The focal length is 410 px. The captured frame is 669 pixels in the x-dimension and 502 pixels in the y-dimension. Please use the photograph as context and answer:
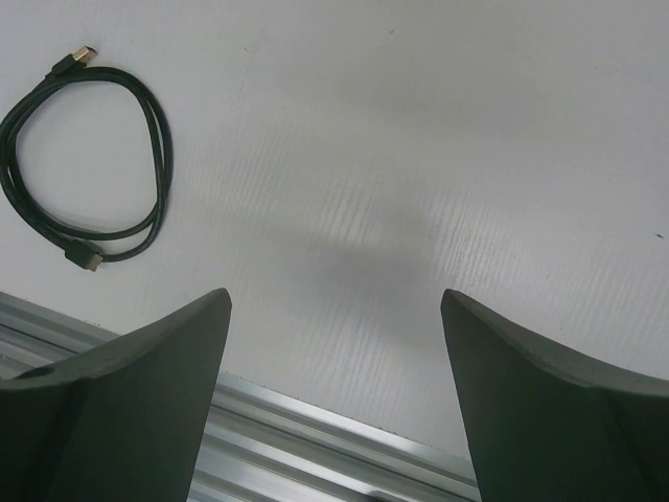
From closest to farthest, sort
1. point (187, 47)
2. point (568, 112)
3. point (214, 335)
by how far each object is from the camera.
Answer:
point (214, 335)
point (568, 112)
point (187, 47)

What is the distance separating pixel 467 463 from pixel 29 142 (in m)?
0.395

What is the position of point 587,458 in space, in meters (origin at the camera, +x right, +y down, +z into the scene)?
(0.040, 0.032, 0.064)

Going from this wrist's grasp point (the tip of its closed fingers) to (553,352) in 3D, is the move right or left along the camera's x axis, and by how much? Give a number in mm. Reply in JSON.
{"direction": "right", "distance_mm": 49}

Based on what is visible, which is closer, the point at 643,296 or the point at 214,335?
the point at 214,335

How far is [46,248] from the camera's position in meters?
0.309

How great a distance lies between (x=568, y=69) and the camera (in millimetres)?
252

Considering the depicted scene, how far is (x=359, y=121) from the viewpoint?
0.891 ft

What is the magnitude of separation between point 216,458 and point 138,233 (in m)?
0.176

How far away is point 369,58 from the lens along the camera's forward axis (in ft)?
0.879

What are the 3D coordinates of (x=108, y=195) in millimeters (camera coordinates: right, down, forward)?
(-168, -45, 299)

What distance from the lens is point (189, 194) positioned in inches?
11.45

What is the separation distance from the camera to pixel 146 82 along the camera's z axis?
0.949 ft

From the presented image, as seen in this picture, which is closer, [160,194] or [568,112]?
[568,112]

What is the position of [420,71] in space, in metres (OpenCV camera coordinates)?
(0.055, -0.120, 0.264)

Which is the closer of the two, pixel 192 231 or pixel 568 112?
pixel 568 112

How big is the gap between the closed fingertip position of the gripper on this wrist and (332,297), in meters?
0.133

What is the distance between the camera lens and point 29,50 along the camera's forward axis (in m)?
0.300

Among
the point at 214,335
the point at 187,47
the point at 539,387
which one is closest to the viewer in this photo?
the point at 539,387

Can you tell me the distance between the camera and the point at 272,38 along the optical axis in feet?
0.904

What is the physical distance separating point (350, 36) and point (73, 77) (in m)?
0.199

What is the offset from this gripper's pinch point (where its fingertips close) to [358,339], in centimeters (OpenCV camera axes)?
(1.7, 4.0, 13.2)

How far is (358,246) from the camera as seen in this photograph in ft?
0.909

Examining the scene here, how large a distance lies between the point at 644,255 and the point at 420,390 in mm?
165

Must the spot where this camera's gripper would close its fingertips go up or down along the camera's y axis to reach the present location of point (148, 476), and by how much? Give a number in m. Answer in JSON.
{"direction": "down", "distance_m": 0.031}

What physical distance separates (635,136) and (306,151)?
0.677ft

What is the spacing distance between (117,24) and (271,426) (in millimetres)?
311
